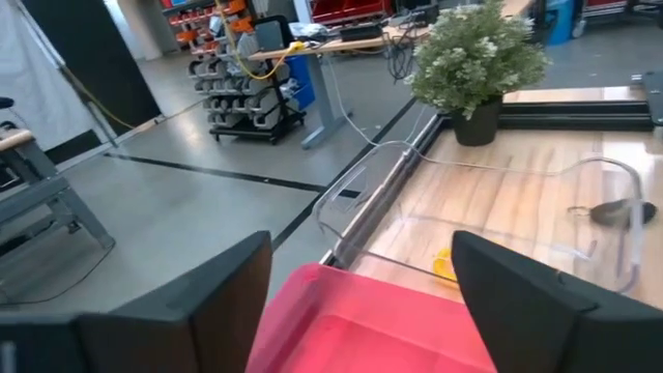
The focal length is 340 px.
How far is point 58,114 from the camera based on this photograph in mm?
3243

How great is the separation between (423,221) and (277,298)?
225 mm

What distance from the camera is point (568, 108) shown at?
572 millimetres

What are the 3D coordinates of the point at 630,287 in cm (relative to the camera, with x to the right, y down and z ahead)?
(27.3, 9.1, 30.7)

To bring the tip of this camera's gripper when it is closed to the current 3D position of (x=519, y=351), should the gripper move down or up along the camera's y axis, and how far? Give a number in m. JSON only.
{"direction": "down", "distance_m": 0.018}

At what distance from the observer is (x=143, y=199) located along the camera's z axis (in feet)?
8.548

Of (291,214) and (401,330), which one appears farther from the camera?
(291,214)

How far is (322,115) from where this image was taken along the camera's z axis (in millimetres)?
2769

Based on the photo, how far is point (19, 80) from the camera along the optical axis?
2.971 m

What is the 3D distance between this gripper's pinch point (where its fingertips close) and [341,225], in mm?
351

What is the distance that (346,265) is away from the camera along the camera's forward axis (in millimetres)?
404

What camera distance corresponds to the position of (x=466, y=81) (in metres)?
0.482

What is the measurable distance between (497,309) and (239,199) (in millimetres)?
2278

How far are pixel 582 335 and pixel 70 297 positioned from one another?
2373mm

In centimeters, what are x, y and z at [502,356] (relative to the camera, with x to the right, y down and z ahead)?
(4.1, 4.1, 8.1)

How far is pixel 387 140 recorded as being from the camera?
2451 mm

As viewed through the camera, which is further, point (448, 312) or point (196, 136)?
point (196, 136)

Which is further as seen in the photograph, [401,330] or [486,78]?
[486,78]

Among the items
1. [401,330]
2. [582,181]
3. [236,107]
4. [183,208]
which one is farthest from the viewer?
[236,107]

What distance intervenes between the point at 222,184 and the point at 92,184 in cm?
154.5

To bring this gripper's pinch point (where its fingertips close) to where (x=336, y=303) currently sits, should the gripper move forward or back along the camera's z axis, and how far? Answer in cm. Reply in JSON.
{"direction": "forward", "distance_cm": 23.5}

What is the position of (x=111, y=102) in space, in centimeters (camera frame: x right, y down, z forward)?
(-239.1, -93.7, 356.0)

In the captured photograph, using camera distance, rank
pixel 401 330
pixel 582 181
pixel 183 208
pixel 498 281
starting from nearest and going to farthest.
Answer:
pixel 498 281
pixel 401 330
pixel 582 181
pixel 183 208

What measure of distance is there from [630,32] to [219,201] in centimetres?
378.3

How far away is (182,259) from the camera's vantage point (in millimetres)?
1873

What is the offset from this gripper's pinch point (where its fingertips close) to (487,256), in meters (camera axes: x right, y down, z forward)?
(0.030, -0.002, -0.023)

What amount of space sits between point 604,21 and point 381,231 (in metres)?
4.187
